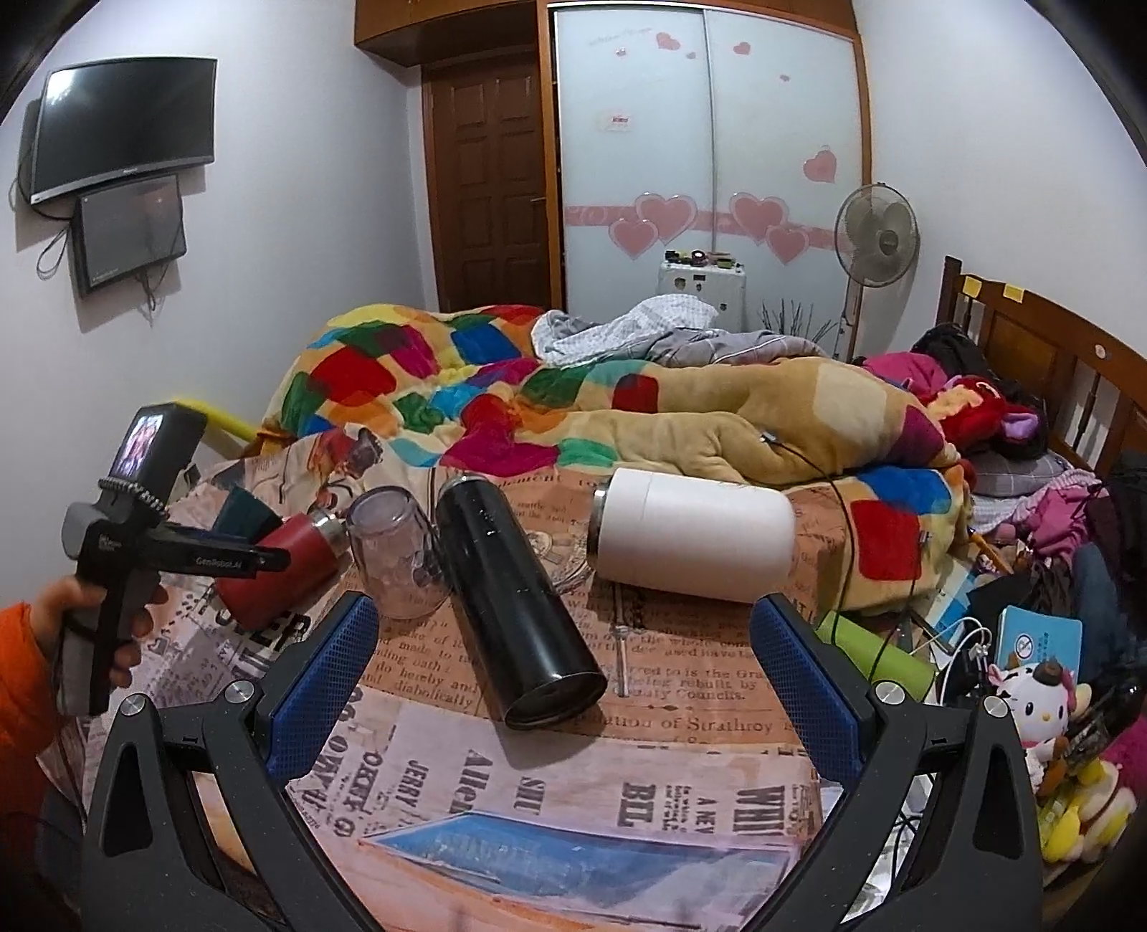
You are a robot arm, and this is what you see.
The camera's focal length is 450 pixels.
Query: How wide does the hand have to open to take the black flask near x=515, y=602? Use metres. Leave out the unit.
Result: 0.057
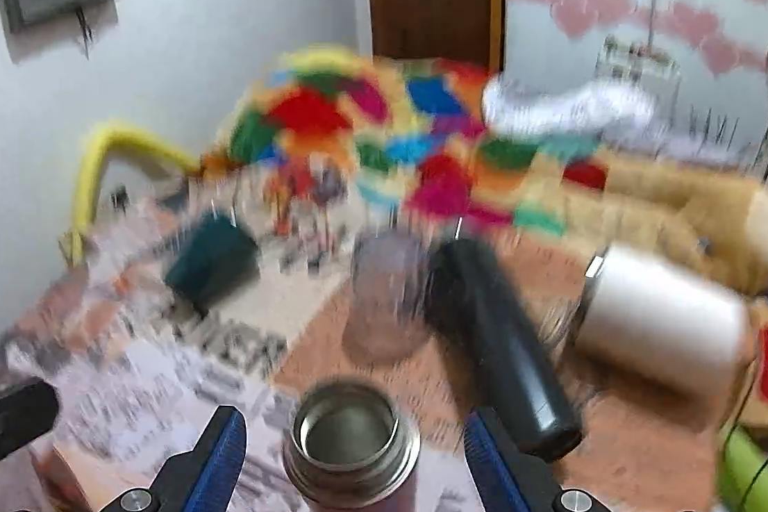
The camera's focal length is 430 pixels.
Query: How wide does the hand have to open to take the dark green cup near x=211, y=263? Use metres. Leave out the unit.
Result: 0.093
